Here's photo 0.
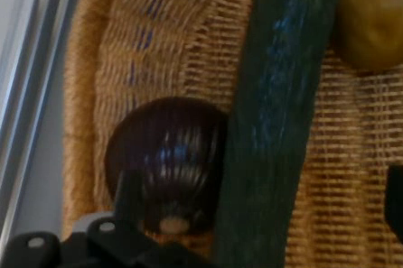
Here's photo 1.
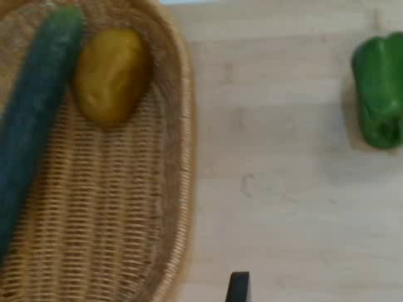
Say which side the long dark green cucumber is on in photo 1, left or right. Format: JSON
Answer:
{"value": "left"}
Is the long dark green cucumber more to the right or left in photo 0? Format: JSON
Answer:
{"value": "right"}
